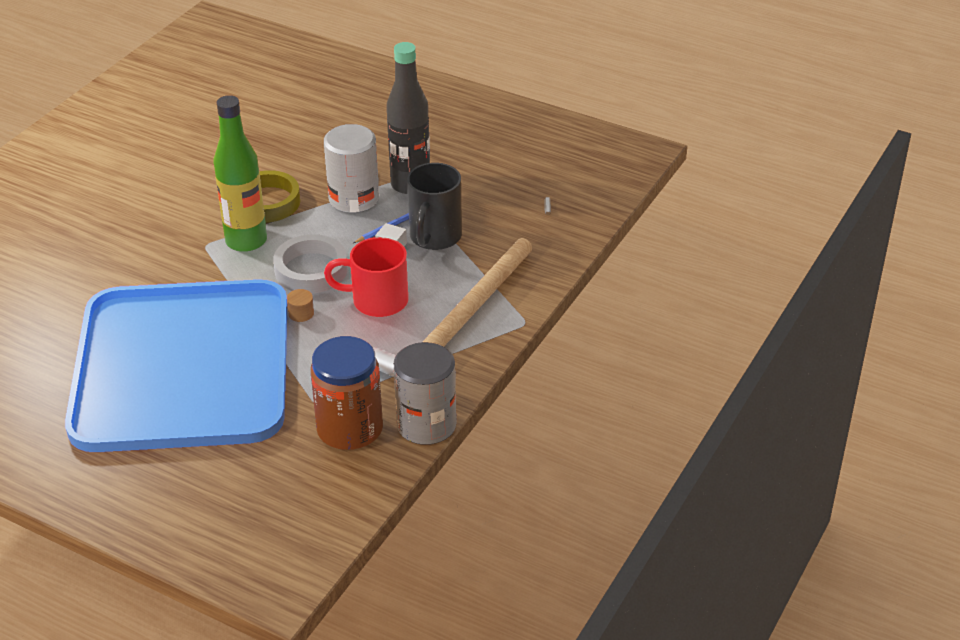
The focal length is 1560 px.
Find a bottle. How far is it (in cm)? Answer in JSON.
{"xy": [406, 119], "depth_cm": 221.5}
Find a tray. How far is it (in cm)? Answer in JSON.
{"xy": [180, 366], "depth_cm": 201.9}
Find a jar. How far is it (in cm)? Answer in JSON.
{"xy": [346, 392], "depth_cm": 183.8}
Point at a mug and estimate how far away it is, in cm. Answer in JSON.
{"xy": [434, 205], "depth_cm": 215.1}
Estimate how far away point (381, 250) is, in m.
2.111
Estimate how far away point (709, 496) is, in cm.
178.4
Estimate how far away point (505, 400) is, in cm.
297.1
